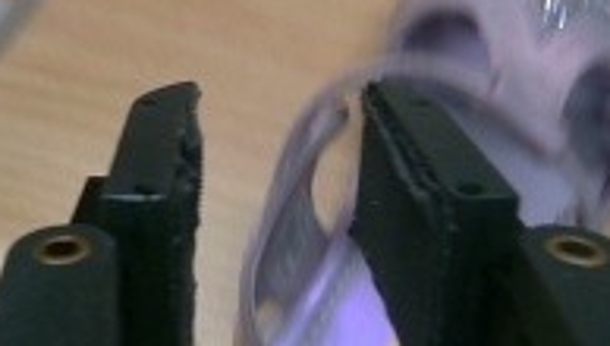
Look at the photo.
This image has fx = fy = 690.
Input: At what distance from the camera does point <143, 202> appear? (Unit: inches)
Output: Point <143, 202> sits about 2.9 inches away.
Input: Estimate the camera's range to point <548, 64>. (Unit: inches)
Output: The depth is 6.6 inches.
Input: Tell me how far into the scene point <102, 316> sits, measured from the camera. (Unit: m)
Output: The camera is 0.060 meters from point <102, 316>.
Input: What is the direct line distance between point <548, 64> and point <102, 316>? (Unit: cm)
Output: Roughly 13.7 centimeters in a straight line.
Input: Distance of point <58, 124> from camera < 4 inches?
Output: no
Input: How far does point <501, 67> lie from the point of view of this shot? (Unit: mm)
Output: Maybe 169 millimeters.
